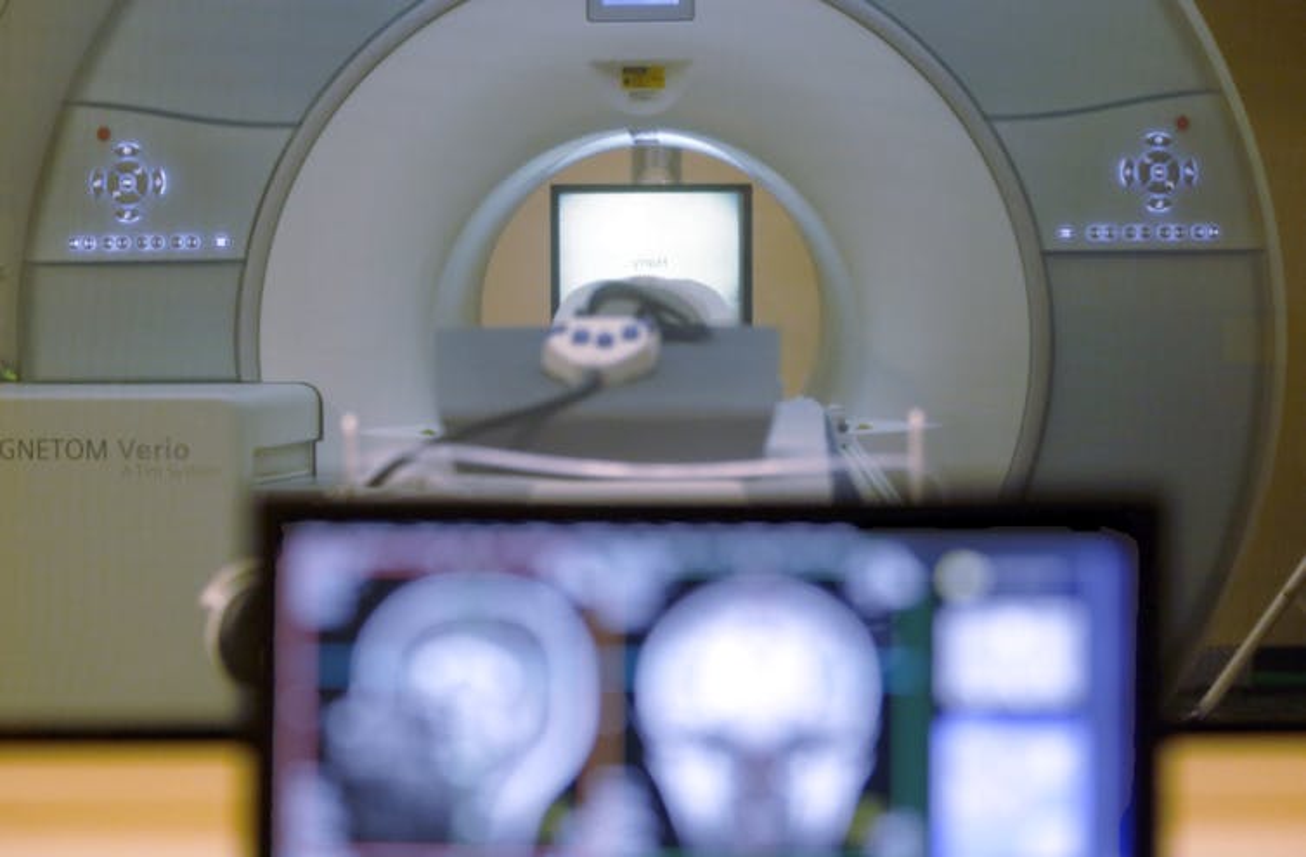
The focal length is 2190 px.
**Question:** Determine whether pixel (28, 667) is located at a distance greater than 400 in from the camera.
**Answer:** Nope

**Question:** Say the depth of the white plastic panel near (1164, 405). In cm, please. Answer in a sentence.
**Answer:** The estimated depth of the white plastic panel near (1164, 405) from the camera is 440.7 cm.

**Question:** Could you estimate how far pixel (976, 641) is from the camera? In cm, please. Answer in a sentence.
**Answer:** The distance between the lens and pixel (976, 641) is 236.0 cm.

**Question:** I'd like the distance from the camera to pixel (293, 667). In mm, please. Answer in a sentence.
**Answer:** Pixel (293, 667) appears at a camera distance of 2348 mm.

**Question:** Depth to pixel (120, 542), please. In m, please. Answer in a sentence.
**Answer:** The distance from the camera to pixel (120, 542) is 3.867 m.

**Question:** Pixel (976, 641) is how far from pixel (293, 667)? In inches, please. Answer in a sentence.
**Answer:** Pixel (293, 667) and pixel (976, 641) are 28.8 in apart.

